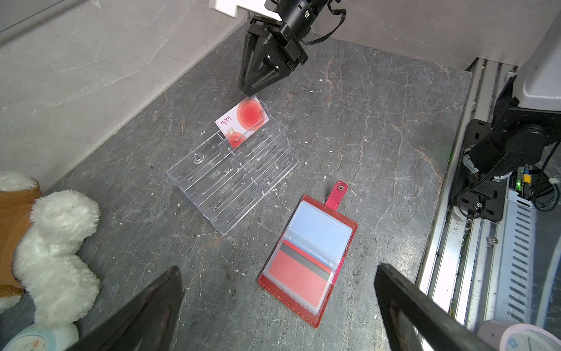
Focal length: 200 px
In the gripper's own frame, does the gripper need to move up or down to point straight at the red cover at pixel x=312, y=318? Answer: For pointing at the red cover at pixel x=312, y=318, the required vertical shift in the gripper's frame is down.
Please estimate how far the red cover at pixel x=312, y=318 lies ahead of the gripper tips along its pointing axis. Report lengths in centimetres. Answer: For the fingertips to be even with the red cover at pixel x=312, y=318, the arm must advance 9.5 cm.
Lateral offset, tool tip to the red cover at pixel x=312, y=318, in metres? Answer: The side-to-side move that centers the gripper on the red cover at pixel x=312, y=318 is 0.048 m to the right.
